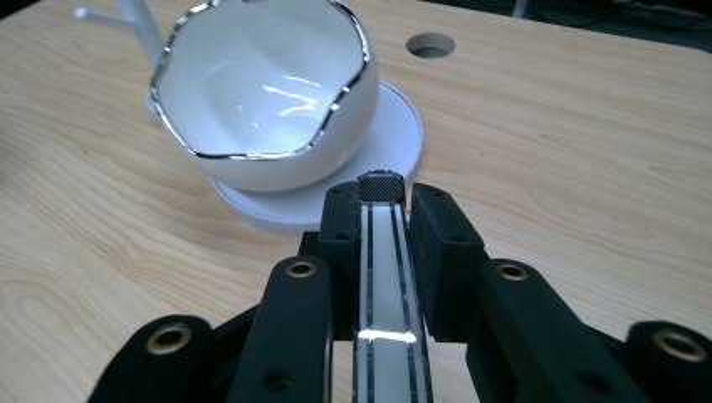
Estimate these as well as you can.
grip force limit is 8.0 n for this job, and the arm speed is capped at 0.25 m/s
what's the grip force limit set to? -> the grip force limit is 8.0 n.
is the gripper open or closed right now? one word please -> closed
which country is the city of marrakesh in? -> marrakesh is in morocco.
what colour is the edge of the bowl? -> shiny silver
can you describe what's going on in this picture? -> a black gripper is holding a pale, shiny strip with silver lines over a light wooden table. beyond it there's a white bowl with a wavy silver rim on a round white base. a round hole in the tabletop and some dark clutter are visible further back.
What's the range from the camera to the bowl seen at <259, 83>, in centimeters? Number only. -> 27.8
